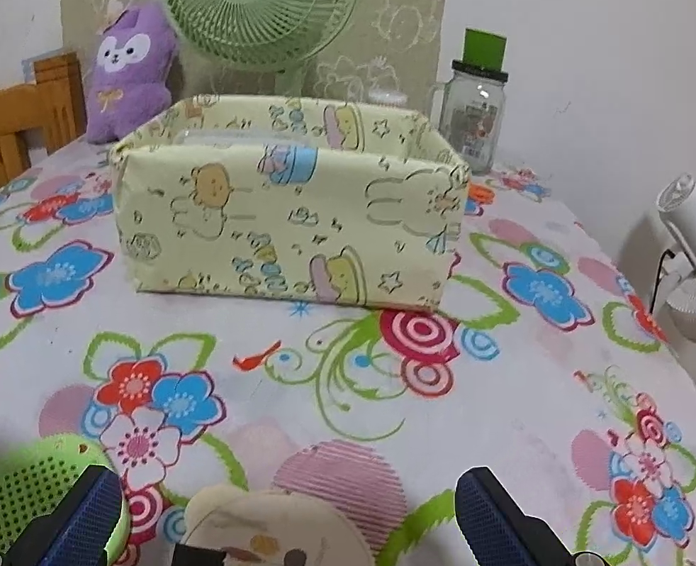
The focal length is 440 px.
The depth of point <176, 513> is 14.7 centimeters.
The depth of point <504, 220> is 42.8 centimeters.
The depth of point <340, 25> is 39.7 centimeters.
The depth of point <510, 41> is 57.0 centimeters.
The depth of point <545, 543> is 7.3 centimeters.
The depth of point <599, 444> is 20.2 centimeters.
